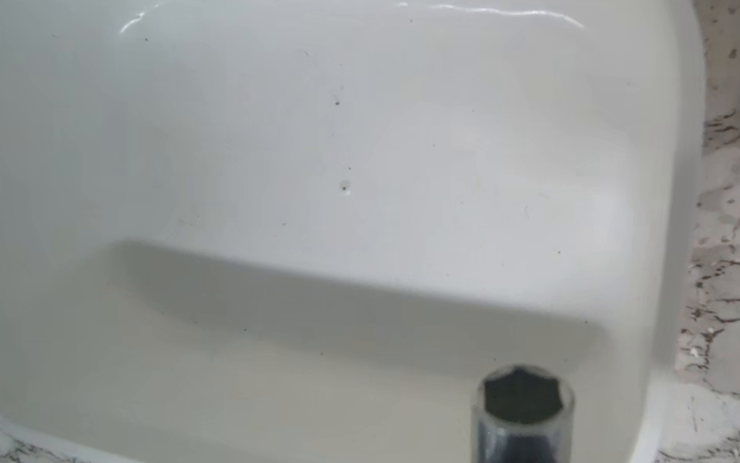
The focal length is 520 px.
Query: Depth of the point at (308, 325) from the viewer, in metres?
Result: Roughly 0.229 m
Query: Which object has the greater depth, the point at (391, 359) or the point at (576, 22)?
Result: The point at (391, 359)
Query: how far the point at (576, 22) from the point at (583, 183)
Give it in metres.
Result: Roughly 0.050 m
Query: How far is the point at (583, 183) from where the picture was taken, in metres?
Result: Roughly 0.169 m
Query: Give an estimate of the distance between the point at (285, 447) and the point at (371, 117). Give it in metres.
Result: Roughly 0.112 m
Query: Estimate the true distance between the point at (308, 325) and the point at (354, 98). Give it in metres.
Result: Roughly 0.088 m
